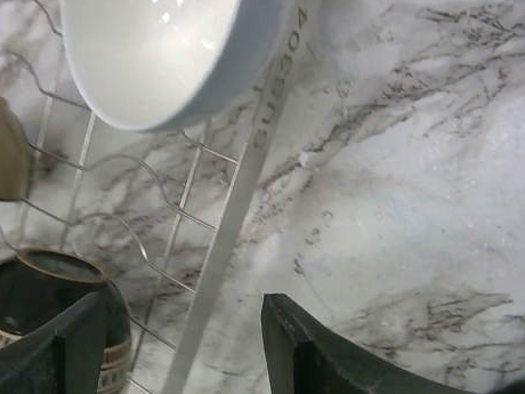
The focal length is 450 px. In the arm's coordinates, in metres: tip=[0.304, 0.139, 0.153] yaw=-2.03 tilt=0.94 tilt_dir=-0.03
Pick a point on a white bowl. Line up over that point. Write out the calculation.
White bowl: at (132, 63)
Going straight down, the gripper lands at: (305, 263)
Offset right in the image ≈ -0.055 m
Offset up in the image ≈ 0.099 m
Image right, in the arm's axes = (cos(yaw), sin(yaw)) = (cos(-2.03), sin(-2.03)) = (-0.443, -0.896)
Image up, in the arm's axes = (-sin(yaw), cos(yaw)) = (0.896, -0.443)
Move = offset right × image right + offset up × image up = -0.055 × (-0.443, -0.896) + 0.099 × (0.896, -0.443) = (0.113, 0.005) m
New position = tip + move = (0.304, 0.139) + (0.113, 0.005) = (0.417, 0.144) m
Length of the move = √(0.113² + 0.005²) = 0.113 m
Lined up already (within 0.02 m)? 0.113 ≥ 0.02, so no
